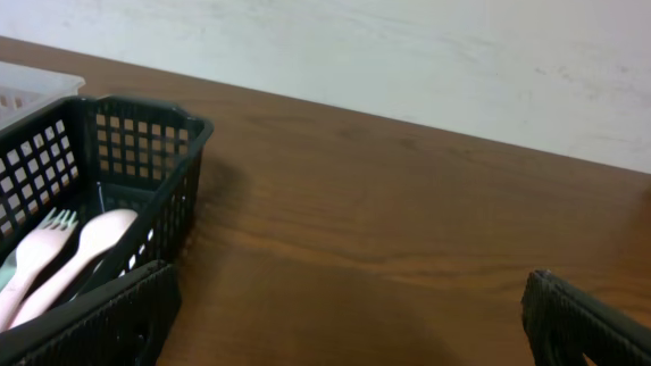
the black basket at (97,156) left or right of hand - left
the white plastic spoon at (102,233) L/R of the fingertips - left
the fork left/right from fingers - left by 21.9 cm
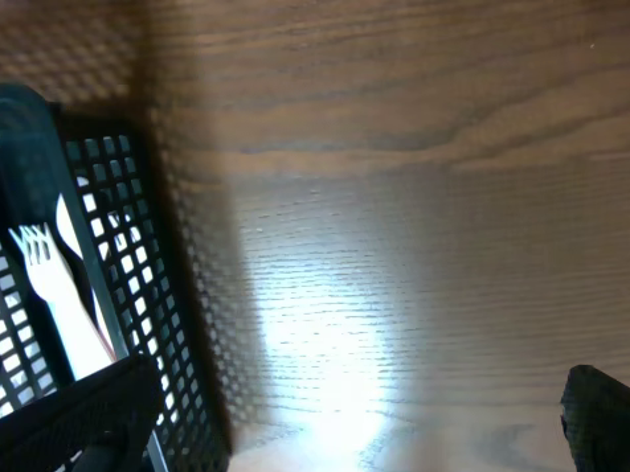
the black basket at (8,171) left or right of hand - left
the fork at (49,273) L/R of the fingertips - left
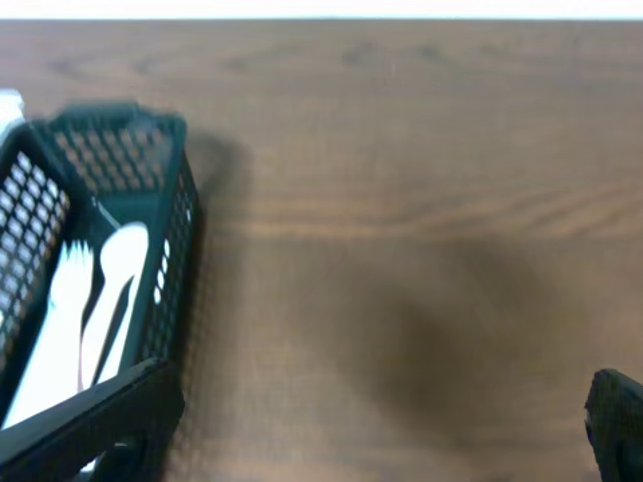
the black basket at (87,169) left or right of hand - left
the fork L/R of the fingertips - left
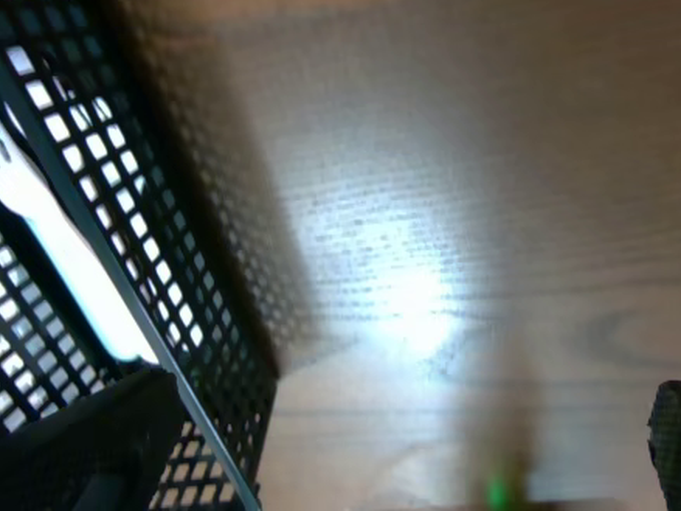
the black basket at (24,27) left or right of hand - left
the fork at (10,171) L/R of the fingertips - left
